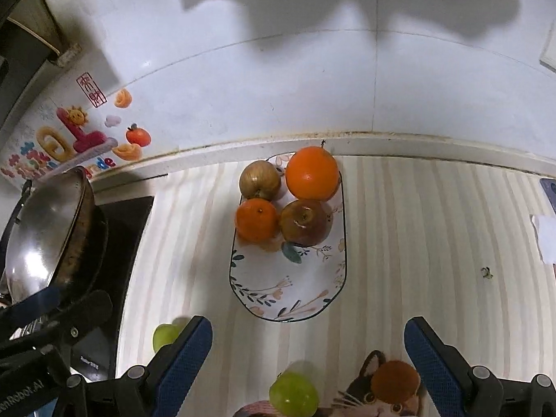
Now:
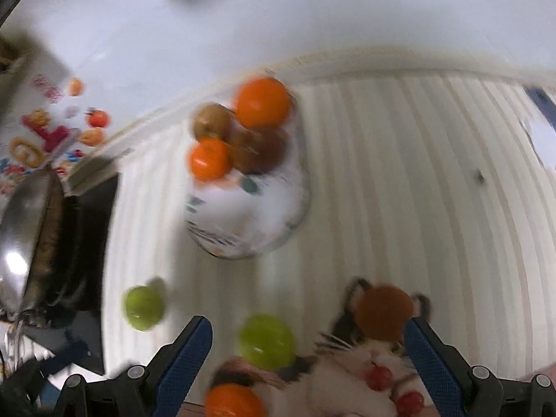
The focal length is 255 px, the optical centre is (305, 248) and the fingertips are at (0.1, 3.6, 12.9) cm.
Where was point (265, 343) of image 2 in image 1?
[294, 396]
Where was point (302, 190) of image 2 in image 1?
[340, 269]
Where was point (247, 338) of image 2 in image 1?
[279, 390]
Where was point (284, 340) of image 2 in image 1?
[311, 395]
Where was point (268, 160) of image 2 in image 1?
[314, 235]
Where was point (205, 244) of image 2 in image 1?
[244, 301]
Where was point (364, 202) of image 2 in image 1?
[389, 287]
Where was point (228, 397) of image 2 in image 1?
out of view
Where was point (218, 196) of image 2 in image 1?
[260, 257]
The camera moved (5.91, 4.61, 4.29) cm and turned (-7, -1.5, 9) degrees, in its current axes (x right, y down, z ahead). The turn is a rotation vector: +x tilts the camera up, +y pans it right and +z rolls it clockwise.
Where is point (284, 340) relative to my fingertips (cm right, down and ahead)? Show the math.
In image 1: (311, 395)
Lens distortion: too large to triangulate
Depth by eye ≈ 23.2 cm
Right of the camera ≈ -2.0 cm
Down from the camera ≈ 8.8 cm
Offset = (right, down, depth) - fingertips = (-2.0, 8.8, 23.2) - (0.1, 3.6, 12.9) = (-2.1, 5.2, 10.3) cm
If I closed now, would that point be between the fingertips? no
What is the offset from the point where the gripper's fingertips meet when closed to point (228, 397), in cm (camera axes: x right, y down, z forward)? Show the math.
In image 1: out of view, so can't triangulate
Depth by eye ≈ 22.1 cm
Right of the camera ≈ -8.0 cm
Down from the camera ≈ 15.4 cm
Offset = (right, down, depth) - fingertips = (-8.0, 15.4, 22.1) - (0.1, 3.6, 12.9) = (-8.1, 11.8, 9.2) cm
If I closed now, would that point be between the fingertips? no
